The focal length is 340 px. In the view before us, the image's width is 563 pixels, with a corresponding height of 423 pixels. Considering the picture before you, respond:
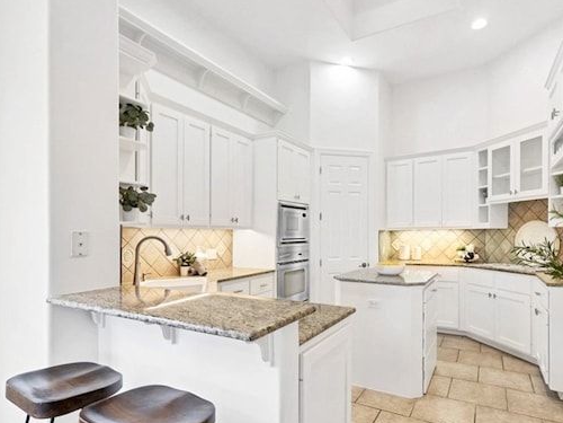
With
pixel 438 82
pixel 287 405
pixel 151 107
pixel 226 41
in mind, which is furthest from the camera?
pixel 438 82

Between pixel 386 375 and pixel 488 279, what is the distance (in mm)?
1901

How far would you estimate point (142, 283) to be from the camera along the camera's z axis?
2830 millimetres

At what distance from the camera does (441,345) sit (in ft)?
12.6

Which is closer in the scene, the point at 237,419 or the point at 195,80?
the point at 237,419

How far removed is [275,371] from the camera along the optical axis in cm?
120

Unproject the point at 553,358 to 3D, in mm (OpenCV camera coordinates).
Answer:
(2152, 1158, 2520)

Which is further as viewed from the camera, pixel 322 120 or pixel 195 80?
pixel 322 120

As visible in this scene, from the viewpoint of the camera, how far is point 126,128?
228 centimetres

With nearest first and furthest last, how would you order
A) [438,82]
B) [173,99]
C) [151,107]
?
[151,107] < [173,99] < [438,82]

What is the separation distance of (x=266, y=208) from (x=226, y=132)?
35.1 inches

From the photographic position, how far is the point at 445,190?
4.44 m

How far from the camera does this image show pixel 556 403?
243cm

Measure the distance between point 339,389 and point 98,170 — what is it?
1.59 metres

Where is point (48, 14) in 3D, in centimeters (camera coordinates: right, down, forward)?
(-102, -87, 163)

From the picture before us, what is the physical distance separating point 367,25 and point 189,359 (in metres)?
3.92

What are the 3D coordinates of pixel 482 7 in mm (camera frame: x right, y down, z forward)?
(2027, -2051, 3316)

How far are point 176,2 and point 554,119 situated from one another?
3.46m

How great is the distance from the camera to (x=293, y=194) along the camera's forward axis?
4029 mm

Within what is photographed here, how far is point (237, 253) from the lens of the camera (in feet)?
13.2

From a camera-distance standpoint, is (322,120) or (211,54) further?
(322,120)

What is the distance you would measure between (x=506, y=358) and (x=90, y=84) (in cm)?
424

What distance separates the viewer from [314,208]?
4.40 metres
